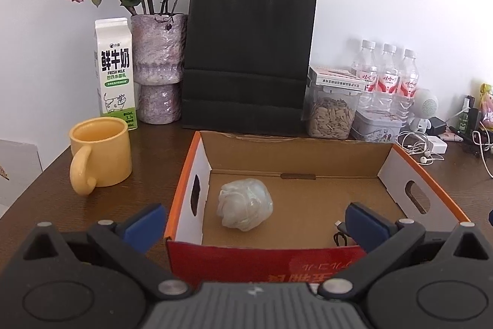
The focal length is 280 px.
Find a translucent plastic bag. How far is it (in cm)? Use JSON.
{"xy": [244, 201], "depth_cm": 30.3}
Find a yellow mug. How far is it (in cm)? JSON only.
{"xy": [101, 162], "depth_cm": 35.2}
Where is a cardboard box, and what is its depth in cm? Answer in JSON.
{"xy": [313, 179], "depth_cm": 44.7}
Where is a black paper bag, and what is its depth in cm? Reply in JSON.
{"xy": [248, 27], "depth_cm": 52.6}
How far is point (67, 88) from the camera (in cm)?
65.6
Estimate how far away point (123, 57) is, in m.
0.491
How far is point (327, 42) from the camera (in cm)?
64.3
